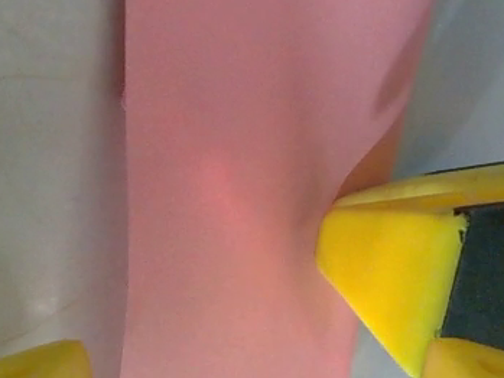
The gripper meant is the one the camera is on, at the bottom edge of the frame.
Which ways, and how much each, should the gripper shift so its fingertips land on the sheet seen at column 259, row 101? 0 centimetres right / 3 centimetres up / 5 centimetres forward
